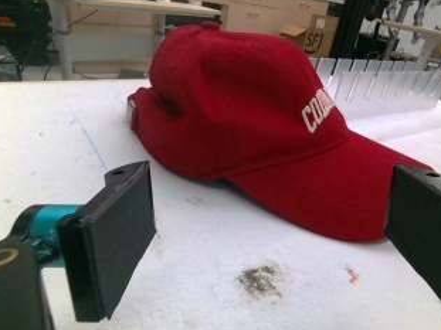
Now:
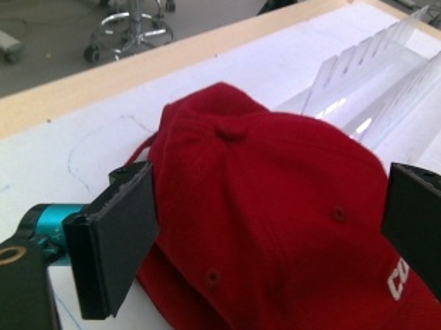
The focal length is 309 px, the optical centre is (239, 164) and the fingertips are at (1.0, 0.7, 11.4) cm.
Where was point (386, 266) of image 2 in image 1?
[299, 100]
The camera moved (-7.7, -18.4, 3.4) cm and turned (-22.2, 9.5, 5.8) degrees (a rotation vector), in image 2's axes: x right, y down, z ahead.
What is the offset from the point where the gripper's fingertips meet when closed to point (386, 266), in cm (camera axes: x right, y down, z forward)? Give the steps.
In image 1: (299, 100)
Lens distortion: small
Without the rotation = (299, 100) rotated by (22.2, -9.5, -5.8) degrees = (238, -45)
Disparity in y = -45 − 266 = -311 px
Pixels from centre = -45 − 164 = -209 px
Depth = (focal length × move down − pixels from centre × move ahead) / disparity = (309 × (-18.4) − (-209) × 3.4) / (-311) = (-5685.6 − (-710.6)) / (-311) = -4975 / (-311) = 16.0 cm
Right of the camera = (x − centre x) × depth / focal length = (386 − 239) × 16.0 / 309 = 7.6 cm
Down from the camera = (y − centre y) × depth / focal length = (266 − 164) × 16.0 / 309 = 5.3 cm
Offset = (right, down, depth) − fingertips = (7.6, 5.3, 16.0) − (1.0, 0.7, 11.4) = (6.6, 4.6, 4.6) cm
If I closed now, would that point be between the fingertips? no
